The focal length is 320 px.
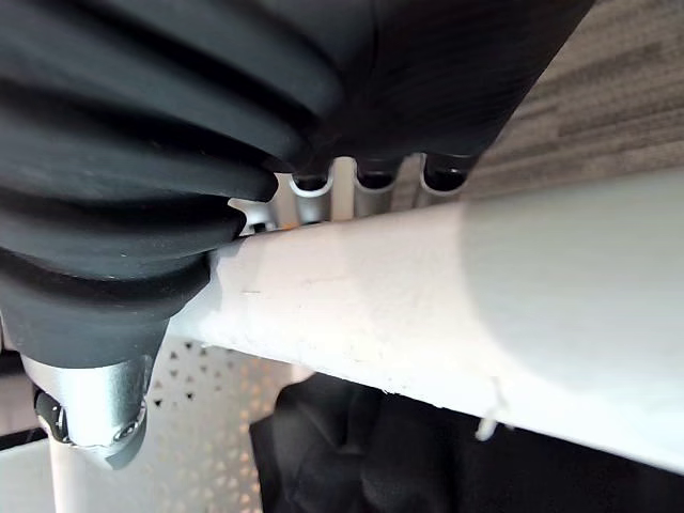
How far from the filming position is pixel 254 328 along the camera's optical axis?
68 mm

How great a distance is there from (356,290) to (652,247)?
3.4 centimetres

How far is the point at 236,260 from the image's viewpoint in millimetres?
70

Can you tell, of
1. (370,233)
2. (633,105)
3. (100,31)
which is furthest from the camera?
(633,105)

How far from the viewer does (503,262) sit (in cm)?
3.8

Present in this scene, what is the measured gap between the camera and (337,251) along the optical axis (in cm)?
5.3

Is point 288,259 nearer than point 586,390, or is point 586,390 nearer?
point 586,390

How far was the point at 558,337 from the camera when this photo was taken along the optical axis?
1.39 inches

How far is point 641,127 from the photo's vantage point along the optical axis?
484 mm

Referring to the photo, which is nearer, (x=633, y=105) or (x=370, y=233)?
(x=370, y=233)

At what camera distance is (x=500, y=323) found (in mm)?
38

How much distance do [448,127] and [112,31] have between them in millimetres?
50

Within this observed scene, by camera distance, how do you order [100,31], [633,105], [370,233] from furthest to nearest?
[633,105], [370,233], [100,31]

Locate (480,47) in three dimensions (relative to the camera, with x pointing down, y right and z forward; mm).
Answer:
(-29, 19, 42)

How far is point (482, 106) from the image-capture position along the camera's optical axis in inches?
2.10

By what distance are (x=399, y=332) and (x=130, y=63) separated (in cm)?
4.3

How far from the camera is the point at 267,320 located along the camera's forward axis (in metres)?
0.065

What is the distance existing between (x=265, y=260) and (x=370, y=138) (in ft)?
0.106

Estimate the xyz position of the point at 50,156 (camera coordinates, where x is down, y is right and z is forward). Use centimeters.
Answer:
(-1.2, -3.0, 3.4)

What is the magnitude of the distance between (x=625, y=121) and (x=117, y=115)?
69.4cm

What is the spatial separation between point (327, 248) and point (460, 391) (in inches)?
1.15

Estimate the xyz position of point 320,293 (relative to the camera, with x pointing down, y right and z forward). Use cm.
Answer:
(0.4, -0.2, 5.5)
